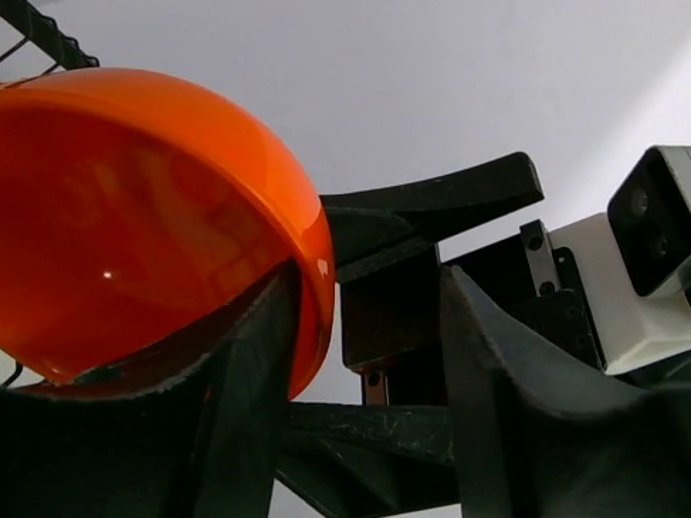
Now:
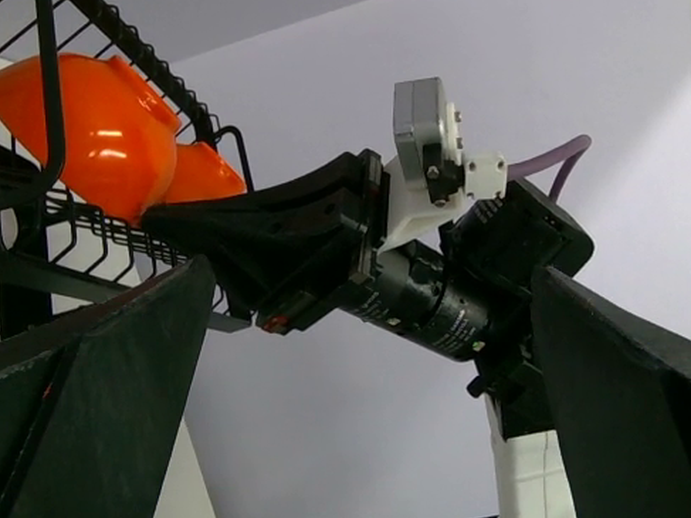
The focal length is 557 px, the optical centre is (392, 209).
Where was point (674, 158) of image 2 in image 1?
[665, 134]
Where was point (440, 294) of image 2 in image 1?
moved
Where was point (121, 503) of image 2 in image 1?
on the gripper
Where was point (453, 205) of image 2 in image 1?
moved
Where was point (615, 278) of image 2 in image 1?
hidden
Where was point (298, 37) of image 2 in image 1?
out of view
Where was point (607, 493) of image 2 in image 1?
on the gripper
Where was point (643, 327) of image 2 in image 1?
on the gripper
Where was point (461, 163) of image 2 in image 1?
moved
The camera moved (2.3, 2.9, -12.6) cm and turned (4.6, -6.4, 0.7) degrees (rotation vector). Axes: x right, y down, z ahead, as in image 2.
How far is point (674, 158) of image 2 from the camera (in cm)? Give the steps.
Same point in image 1: (665, 134)
Lens distortion: small
Without the rotation = (665, 134) rotated by (-4.6, 6.4, -0.7) degrees = (744, 172)
Shift in x = 744 - 674 = 70 px
Pixels from centre = 744 - 392 = 352 px
Depth = (focal length * move right - pixels from centre * move ahead) / shift = (557 * 2.3 - 352 * (-12.6)) / 70 = (1281.1 - (-4435.2)) / 70 = 5716.3 / 70 = 81.7 cm
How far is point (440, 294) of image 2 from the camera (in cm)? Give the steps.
Same point in image 1: it moved, so can't triangulate
Estimated depth: about 31.9 cm
